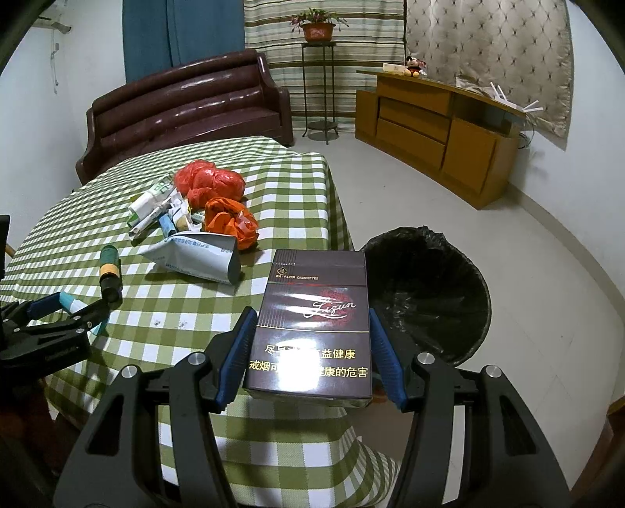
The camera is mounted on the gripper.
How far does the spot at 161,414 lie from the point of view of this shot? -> Looks like 10.3cm.
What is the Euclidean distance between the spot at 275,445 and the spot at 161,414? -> Approximately 7.5cm.
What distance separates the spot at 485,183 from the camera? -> Depth: 111.4cm.
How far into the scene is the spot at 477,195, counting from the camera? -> Depth: 119.3cm.
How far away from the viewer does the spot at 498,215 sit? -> The depth is 120.4cm.
